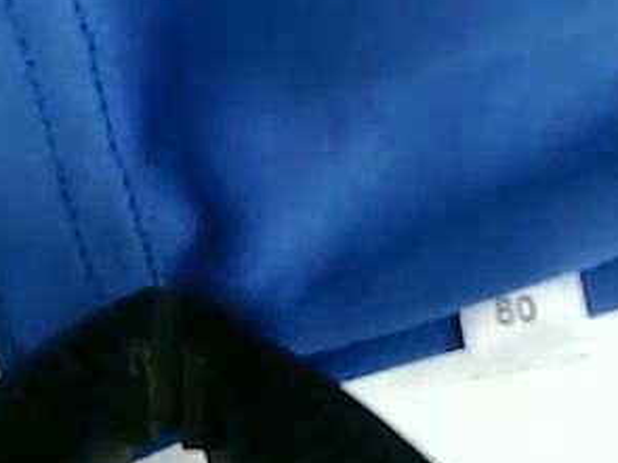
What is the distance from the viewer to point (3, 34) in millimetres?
110

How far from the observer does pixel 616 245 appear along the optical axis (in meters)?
0.116

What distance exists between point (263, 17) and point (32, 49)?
1.11 inches

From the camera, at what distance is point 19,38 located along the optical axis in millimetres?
111

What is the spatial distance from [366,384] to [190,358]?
2.3cm

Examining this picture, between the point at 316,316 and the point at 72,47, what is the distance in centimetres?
4.4

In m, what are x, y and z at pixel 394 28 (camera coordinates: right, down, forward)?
(0.010, -0.024, 0.112)

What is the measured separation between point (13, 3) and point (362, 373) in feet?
0.206

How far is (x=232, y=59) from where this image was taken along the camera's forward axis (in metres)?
0.113

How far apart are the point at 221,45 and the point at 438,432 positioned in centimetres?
5.6

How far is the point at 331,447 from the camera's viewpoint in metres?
0.100

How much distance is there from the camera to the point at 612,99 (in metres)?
0.114

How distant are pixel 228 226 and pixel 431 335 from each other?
0.029m

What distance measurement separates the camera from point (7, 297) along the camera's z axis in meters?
0.119

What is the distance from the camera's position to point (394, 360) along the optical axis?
121 mm

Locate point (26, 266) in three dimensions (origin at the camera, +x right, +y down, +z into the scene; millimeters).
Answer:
(-36, 4, 119)

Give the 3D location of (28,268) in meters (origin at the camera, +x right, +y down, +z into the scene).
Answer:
(-0.036, 0.005, 0.119)

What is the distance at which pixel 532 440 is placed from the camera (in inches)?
4.89
